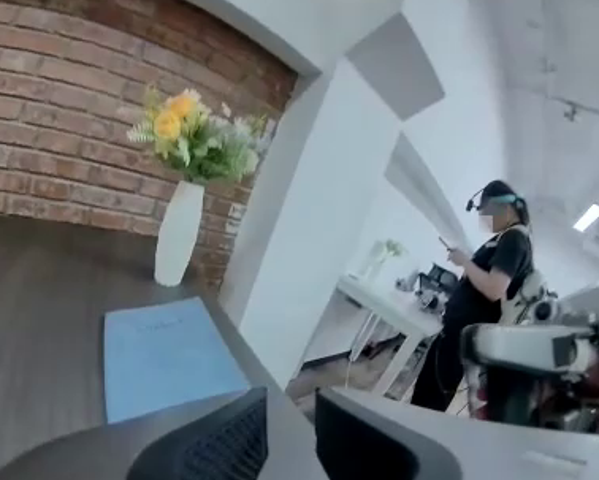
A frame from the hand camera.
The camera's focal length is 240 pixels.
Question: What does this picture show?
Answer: A gripper's view over a dark tabletop with a flat light blue item and a white vase of flowers, with a person standing in the room beyond.

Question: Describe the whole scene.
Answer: A dark table stands against a brick wall, with a white vase of yellow and white flowers and a flat light blue item on it. To the right, past a white pillar, a person in dark clothes and headgear stands near a white table, looking toward something in their hands. Two black gripper fingers show at the bottom of the view.

Question: What distance separates the surface at (425, 97) from the camera, in inches?
Answer: 31.6

Question: How much distance separates the camera from the notebook seen at (167, 360), in inches?
Answer: 10.2

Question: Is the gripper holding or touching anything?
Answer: No, there is nothing between the gripper's fingers.

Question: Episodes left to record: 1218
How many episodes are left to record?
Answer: 1218 episodes

Question: what depth is the surface at (214, 184) at
(Unit: inches)
Answer: 29.5

Question: The surface at (183, 336) and the surface at (420, 205): which is further from the camera?
Answer: surface at (420, 205)

